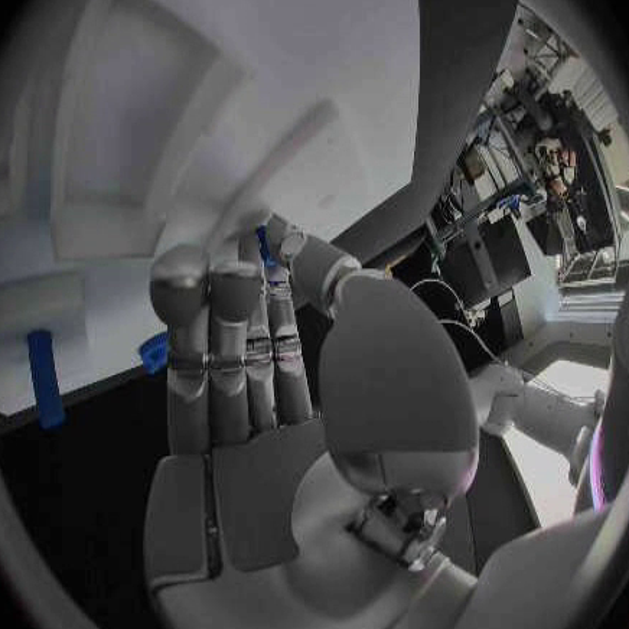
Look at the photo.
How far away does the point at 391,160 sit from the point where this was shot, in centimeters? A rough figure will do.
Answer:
13
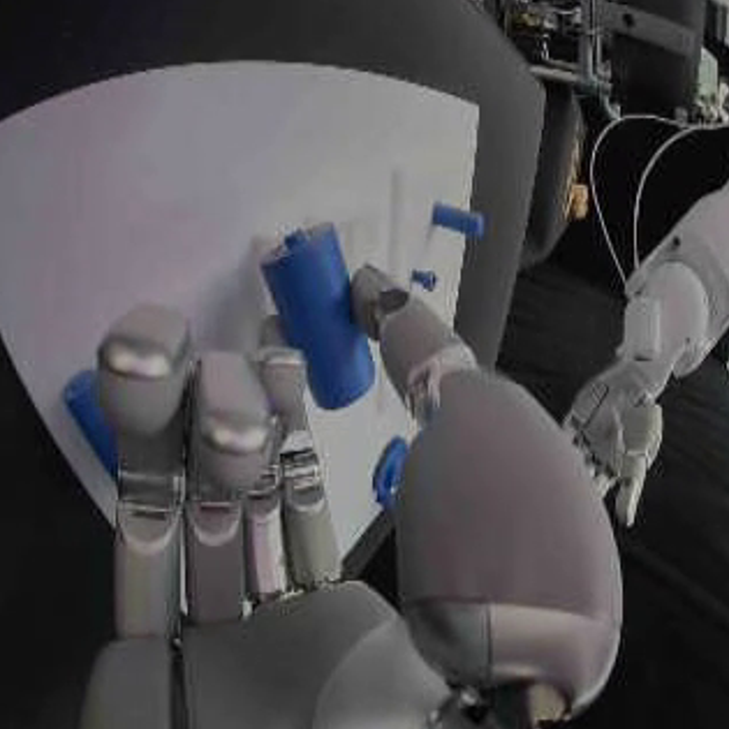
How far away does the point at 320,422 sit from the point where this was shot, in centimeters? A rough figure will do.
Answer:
22
